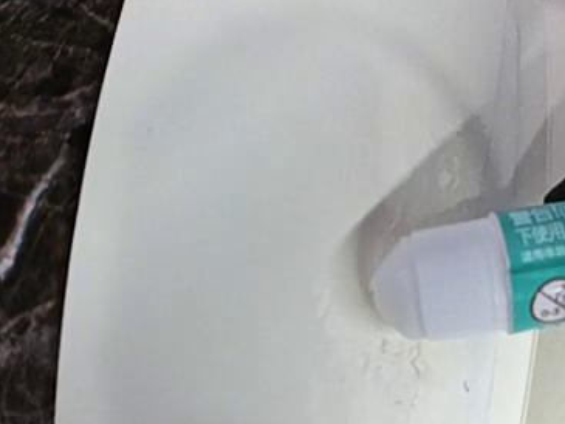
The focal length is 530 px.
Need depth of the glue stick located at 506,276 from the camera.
0.083 metres.

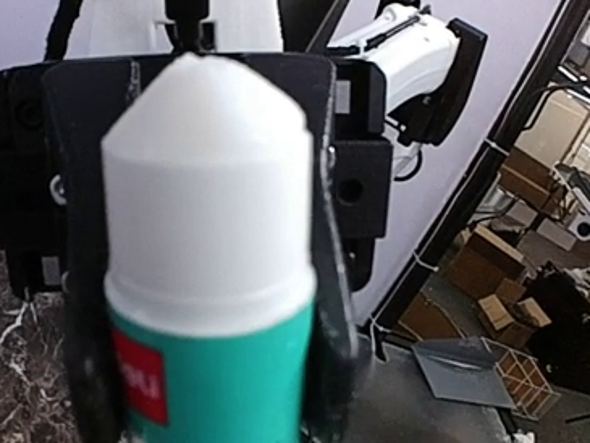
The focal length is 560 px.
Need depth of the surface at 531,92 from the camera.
0.723 metres.

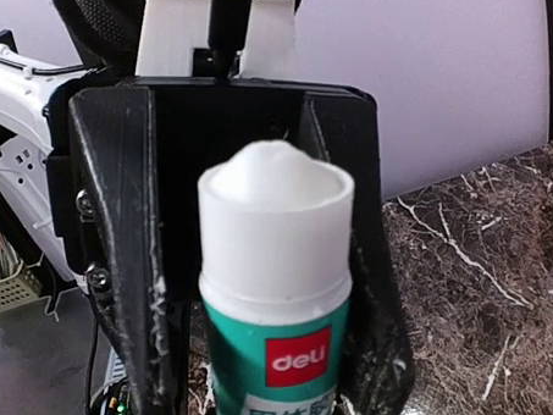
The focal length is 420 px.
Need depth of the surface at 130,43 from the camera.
0.154 metres.

